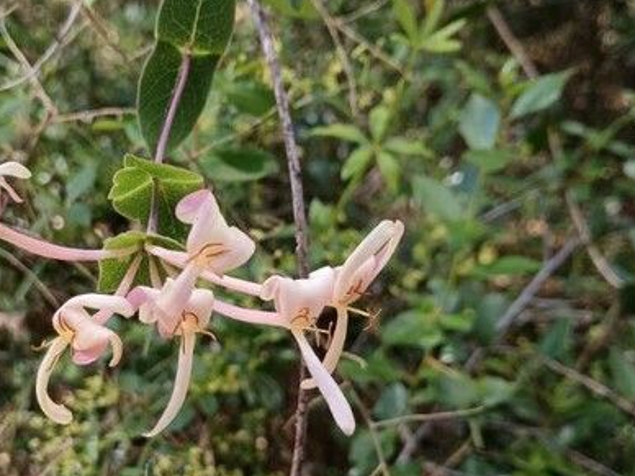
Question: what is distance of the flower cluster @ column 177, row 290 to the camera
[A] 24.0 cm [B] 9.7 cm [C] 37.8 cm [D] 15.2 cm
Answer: [A] 24.0 cm

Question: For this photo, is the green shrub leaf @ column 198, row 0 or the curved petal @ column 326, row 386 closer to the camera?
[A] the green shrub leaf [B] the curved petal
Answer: [B] the curved petal

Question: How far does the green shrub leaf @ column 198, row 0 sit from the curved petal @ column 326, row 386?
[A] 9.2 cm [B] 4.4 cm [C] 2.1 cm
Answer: [A] 9.2 cm

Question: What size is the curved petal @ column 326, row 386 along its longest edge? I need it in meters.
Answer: 0.019 m

